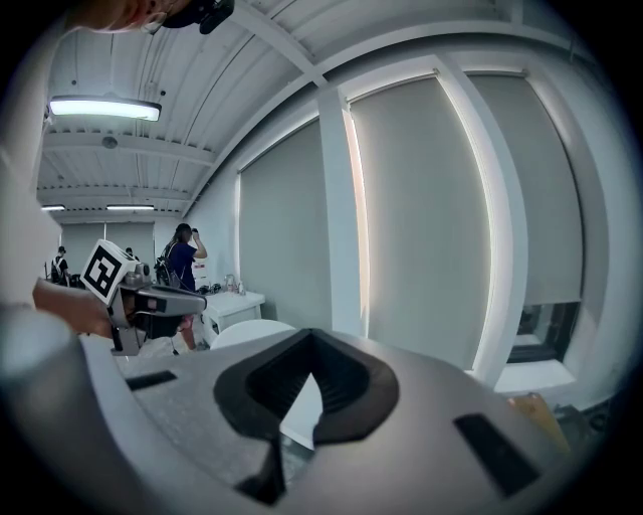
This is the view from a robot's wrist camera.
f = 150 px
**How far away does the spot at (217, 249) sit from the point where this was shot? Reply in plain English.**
Close to 220.0 cm.

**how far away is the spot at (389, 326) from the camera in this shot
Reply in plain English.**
94.6 cm.

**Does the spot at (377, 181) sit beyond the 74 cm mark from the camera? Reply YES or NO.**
YES

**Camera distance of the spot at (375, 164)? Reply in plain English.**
It's about 93.8 cm away.

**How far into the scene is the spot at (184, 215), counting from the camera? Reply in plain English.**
I'd estimate 352.1 cm.

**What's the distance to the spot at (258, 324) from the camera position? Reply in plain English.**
The camera is 124.5 cm from the spot at (258, 324).

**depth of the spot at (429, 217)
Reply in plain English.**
Estimated at 78.0 cm.

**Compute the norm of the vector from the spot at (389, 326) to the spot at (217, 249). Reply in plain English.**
I get 256.3 cm.

